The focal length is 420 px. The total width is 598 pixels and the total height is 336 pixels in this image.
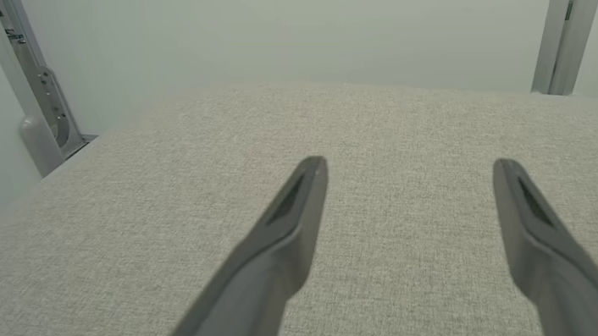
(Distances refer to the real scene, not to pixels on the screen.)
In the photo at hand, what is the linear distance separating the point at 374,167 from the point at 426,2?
46.7 centimetres

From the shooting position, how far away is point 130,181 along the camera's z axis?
355 mm

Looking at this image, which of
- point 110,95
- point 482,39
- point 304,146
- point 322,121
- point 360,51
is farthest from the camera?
point 110,95

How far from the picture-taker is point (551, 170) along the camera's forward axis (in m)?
0.283

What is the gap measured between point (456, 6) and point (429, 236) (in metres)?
0.535

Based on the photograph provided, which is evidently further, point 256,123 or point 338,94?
point 338,94

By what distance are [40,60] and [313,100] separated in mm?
777

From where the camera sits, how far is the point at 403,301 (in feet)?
0.721

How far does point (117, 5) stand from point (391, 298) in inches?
32.10

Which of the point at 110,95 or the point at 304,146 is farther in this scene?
the point at 110,95

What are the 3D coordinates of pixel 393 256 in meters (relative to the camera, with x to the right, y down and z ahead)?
(0.056, 0.053, 0.244)

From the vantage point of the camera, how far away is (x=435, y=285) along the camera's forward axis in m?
0.223

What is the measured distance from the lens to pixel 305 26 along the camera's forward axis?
74.9cm

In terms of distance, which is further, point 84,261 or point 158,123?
point 158,123

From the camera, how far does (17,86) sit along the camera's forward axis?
2.394 feet

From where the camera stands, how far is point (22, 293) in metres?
0.275

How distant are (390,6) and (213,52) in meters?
0.357

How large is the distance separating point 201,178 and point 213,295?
0.898ft

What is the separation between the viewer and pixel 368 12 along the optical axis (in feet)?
2.289

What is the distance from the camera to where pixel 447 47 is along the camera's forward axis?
68.8cm

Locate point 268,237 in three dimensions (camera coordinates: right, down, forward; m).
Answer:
(-0.005, 0.013, 0.082)

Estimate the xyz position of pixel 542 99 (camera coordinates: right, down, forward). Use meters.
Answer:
(0.256, -0.073, 0.392)

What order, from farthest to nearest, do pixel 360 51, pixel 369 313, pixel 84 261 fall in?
1. pixel 360 51
2. pixel 84 261
3. pixel 369 313
